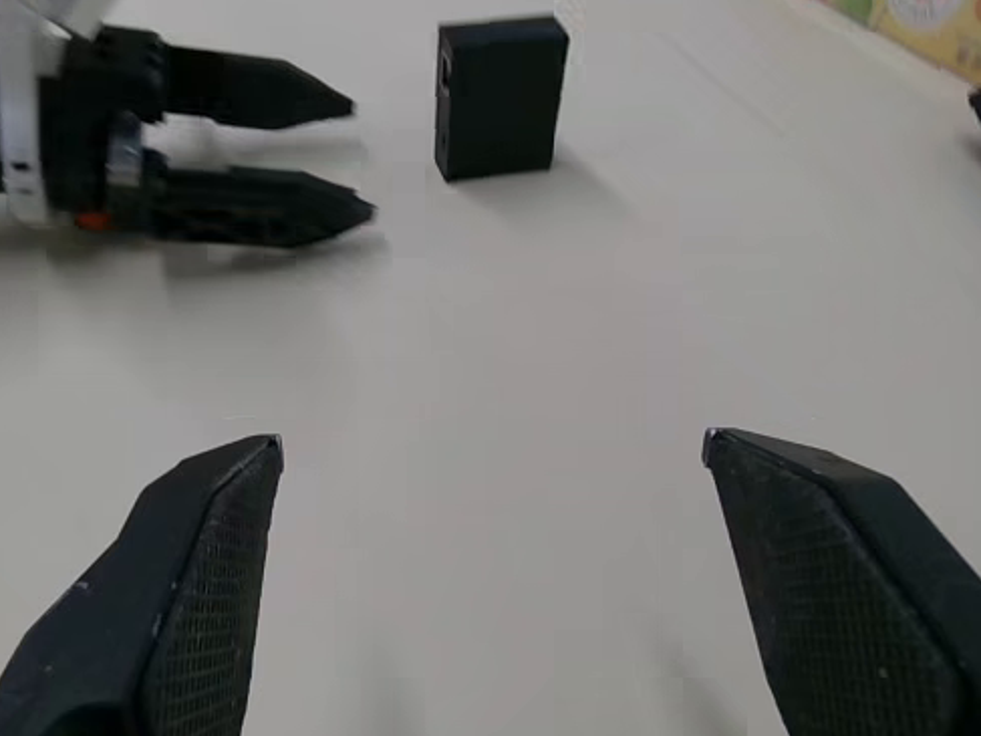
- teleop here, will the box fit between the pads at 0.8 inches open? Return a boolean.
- false
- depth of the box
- 11.3 inches
